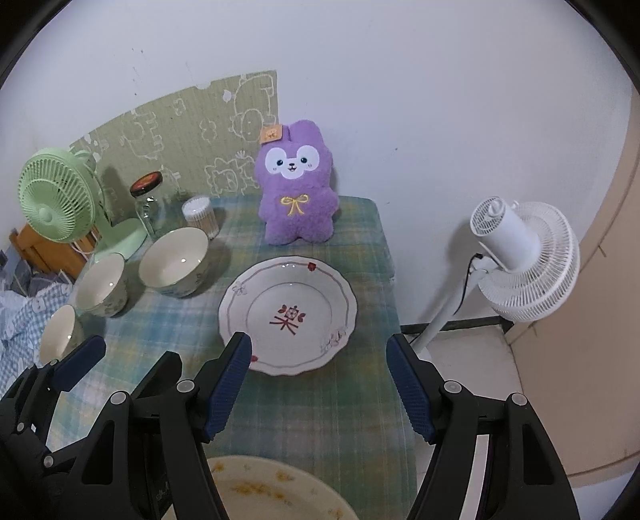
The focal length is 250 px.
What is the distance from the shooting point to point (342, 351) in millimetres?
294

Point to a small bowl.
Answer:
(59,333)

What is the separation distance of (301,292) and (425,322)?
0.810 m

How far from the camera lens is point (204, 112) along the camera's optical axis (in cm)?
36.5

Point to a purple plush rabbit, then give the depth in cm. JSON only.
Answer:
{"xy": [296, 188], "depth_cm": 37.3}

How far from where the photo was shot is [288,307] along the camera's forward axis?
0.333 meters

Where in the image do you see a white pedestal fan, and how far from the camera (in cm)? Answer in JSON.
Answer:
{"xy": [520, 256], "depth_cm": 37.2}

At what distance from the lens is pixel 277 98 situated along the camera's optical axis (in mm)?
361

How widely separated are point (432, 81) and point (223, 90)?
0.388 m

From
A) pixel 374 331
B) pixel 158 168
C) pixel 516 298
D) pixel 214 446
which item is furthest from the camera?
pixel 158 168

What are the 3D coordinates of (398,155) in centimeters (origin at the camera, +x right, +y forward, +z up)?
(16.3, 44.5, 24.3)

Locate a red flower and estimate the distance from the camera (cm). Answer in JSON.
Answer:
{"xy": [288, 314], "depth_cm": 32.6}

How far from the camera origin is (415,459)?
0.652ft

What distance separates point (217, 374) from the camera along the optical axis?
3.17 inches

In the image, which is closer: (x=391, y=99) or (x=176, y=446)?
(x=176, y=446)

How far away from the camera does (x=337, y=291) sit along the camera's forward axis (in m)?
0.325

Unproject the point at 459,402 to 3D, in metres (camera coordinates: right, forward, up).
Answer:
(0.047, 0.064, -0.043)

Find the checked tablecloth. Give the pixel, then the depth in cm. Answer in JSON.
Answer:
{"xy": [320, 412], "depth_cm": 24.6}

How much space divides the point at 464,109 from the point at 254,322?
547 millimetres

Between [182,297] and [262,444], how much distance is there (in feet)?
0.844

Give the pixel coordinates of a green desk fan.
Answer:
(56, 200)

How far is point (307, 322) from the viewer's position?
1.040 feet

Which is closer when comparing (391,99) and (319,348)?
(319,348)
